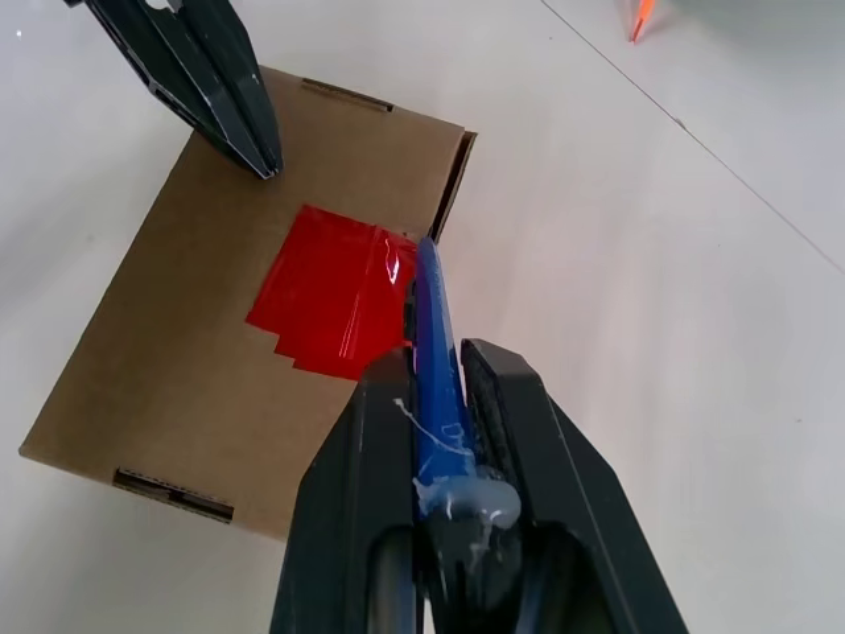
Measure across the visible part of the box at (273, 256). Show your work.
True size ≈ 13.4 cm
Edges: (151, 496), (356, 94)
Size in pixels = √((356 − 151)² + (496 − 94)²) = 451 px
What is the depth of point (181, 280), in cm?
14.4
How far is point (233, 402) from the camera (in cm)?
13.3
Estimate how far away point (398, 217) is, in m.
0.16
